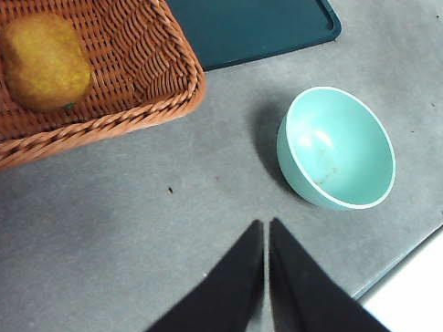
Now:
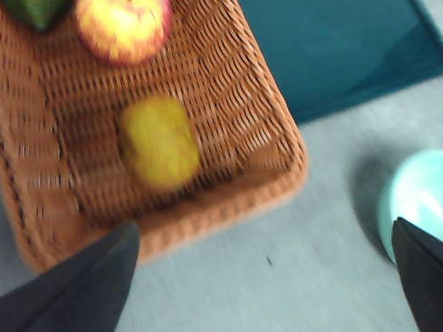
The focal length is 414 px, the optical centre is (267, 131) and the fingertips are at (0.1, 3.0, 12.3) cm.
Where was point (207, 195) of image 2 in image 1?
[101, 116]
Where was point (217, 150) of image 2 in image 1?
[114, 84]
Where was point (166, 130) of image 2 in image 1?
[54, 42]
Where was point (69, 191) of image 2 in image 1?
out of view
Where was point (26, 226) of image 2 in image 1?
out of view
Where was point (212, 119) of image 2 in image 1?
[107, 55]
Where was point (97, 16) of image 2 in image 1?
out of view
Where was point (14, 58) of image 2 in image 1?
out of view
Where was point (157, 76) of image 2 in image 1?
[47, 10]
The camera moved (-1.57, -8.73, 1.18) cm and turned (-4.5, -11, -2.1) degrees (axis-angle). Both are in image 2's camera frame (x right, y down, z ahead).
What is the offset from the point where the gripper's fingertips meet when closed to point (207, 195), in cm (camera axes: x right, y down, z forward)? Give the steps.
In image 1: (101, 116)
Lens distortion: small
Without the rotation = (101, 116) rotated by (4.5, 11, 2.1) degrees = (188, 81)
Parallax in y = 81 - 195 = -114 px
Pixels from centre = 81 - 131 = -50 px
Depth = (focal length * move down - pixels from centre * move ahead) / parallax = (414 * (-8.73) - (-50) * 1.18) / (-114) = (-3614.22 - (-59)) / (-114) = -3555.22 / (-114) = 31.2 cm
Right of the camera = (x - centre x) * depth / focal length = (207 - 267) * 31.2 / 414 = -4.5 cm
Down from the camera = (y - centre y) * depth / focal length = (195 - 131) * 31.2 / 414 = 4.8 cm
Offset = (right, down, depth) - fingertips = (-4.5, 4.8, 31.2) - (0.1, 3.0, 12.3) = (-4.6, 1.8, 18.9) cm
Between the fingers? no
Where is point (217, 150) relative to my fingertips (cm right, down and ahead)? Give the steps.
In image 1: (114, 84)
Lens distortion: small
Without the rotation = (114, 84) rotated by (4.5, 11, 2.1) degrees = (200, 50)
Parallax in y = 50 - 150 = -100 px
Pixels from centre = 50 - 131 = -81 px
Depth = (focal length * move down - pixels from centre * move ahead) / parallax = (414 * (-8.73) - (-81) * 1.18) / (-100) = (-3614.22 - (-95.58)) / (-100) = -3518.64 / (-100) = 35.2 cm
Right of the camera = (x - centre x) * depth / focal length = (217 - 267) * 35.2 / 414 = -4.3 cm
Down from the camera = (y - centre y) * depth / focal length = (150 - 131) * 35.2 / 414 = 1.6 cm
Offset = (right, down, depth) - fingertips = (-4.3, 1.6, 35.2) - (0.1, 3.0, 12.3) = (-4.4, -1.4, 22.9) cm
Between the fingers? no
